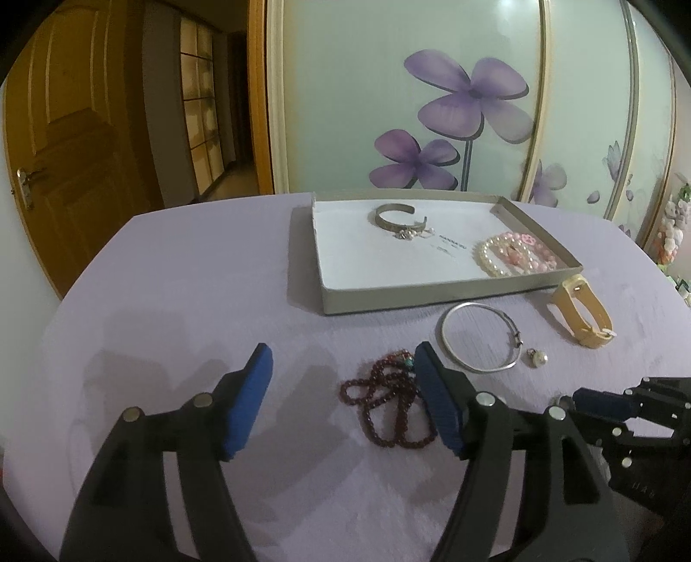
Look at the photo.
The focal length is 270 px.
Input: What depth would a depth sensor at the camera report for point (409, 419)? No need to be exact.
Output: approx. 138 mm
Input: point (325, 331) or point (525, 188) nearer to camera
Output: point (325, 331)
Input: Determine whether point (380, 55) is positioned at a distance of less than 1000 mm from the camera. (Y/N)
Output: Y
Input: What depth does the camera see point (313, 432) at? No need to be exact.
Output: approx. 132 mm
